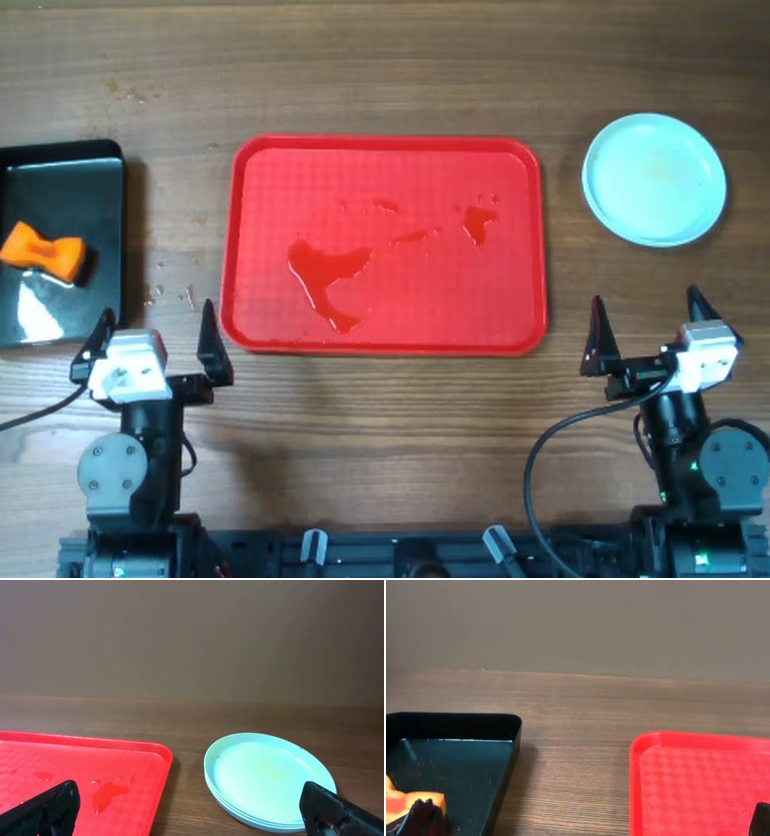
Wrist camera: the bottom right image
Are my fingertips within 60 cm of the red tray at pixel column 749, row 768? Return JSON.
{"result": true}
